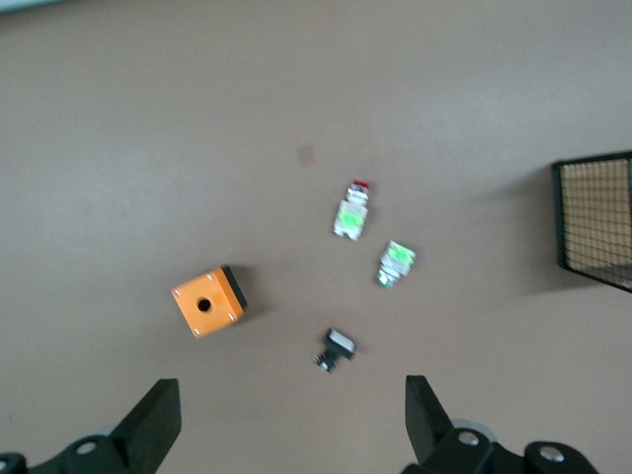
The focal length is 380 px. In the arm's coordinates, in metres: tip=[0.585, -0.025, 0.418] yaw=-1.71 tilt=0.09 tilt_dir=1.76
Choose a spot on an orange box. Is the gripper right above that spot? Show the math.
Orange box: at (211, 301)
Going straight down, the gripper lands at: (337, 248)
Error right in the image ≈ -0.178 m
Error up in the image ≈ -0.066 m
Image right, in the arm's axes = (cos(yaw), sin(yaw)) = (cos(-1.71), sin(-1.71)) = (-0.139, -0.990)
Image up, in the arm's axes = (-sin(yaw), cos(yaw)) = (0.990, -0.139)
Move = error right × image right + error up × image up = -0.178 × (-0.139, -0.990) + (-0.066) × (0.990, -0.139) = (-0.041, 0.185) m
New position = tip + move = (0.585, -0.025) + (-0.041, 0.185) = (0.544, 0.160) m
Distance to move = √((-0.041)² + 0.185²) = 0.189 m
Lined up (within 0.02 m)? 0.189 ≥ 0.02, so no
